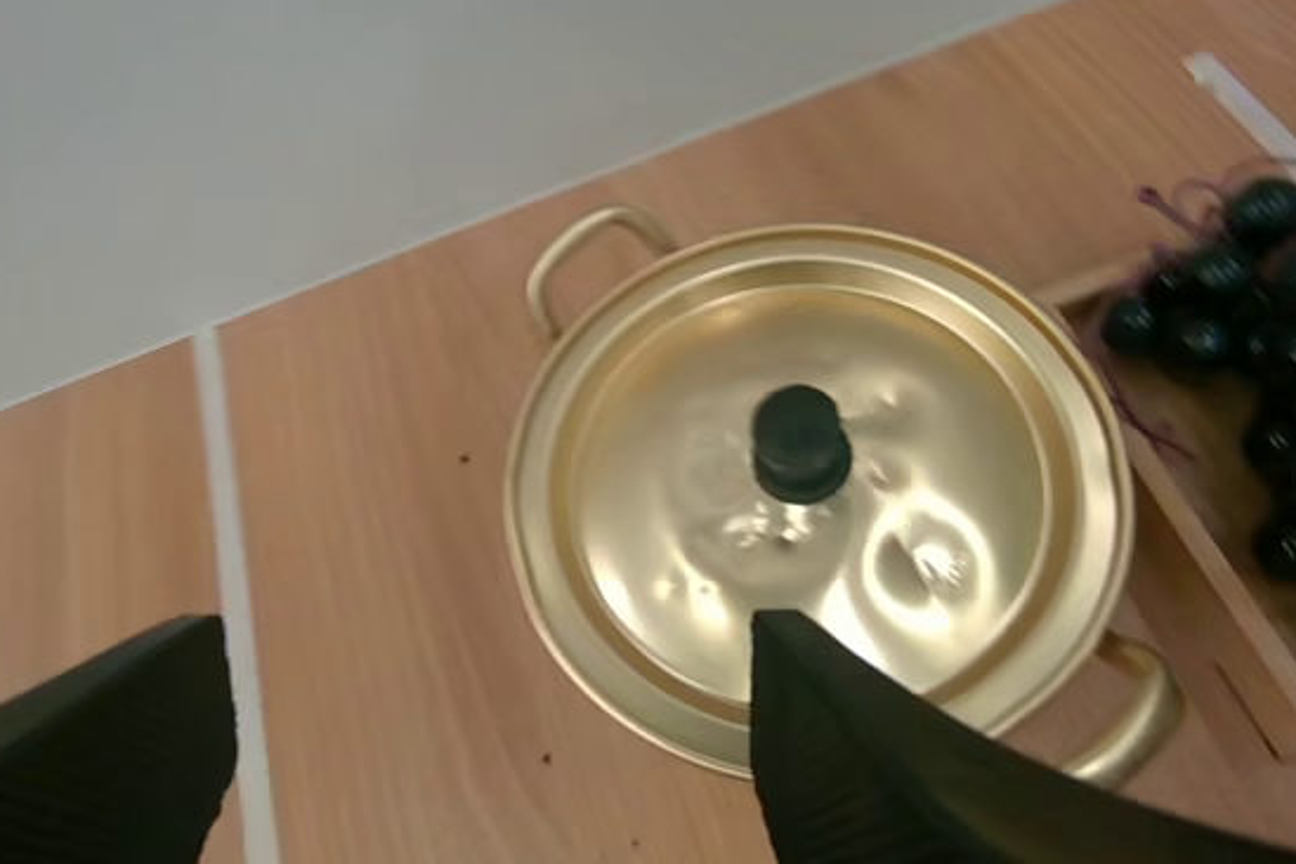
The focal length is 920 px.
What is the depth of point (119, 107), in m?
0.319
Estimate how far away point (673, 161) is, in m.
0.409
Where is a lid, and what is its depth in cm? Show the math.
Position in the image: (855, 548)
Endpoints: (510, 543), (1118, 442)
Apparent size = √((1118 - 510)² + (543 - 442)²) = 616 px
Actual size ≈ 16.5 cm
Depth = focal length × actual size / apparent size = 920 × 16.5 / 616 = 24.6 cm
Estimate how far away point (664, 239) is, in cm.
37.1
